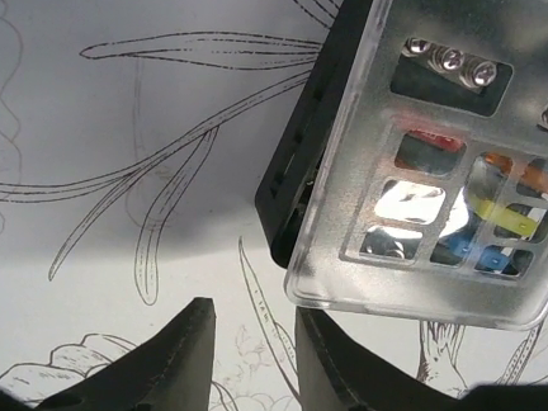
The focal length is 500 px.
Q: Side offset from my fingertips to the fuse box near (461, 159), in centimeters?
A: It comes to 5.5 cm right.
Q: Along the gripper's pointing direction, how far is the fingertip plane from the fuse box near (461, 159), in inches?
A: 0.4 in in the pointing direction.
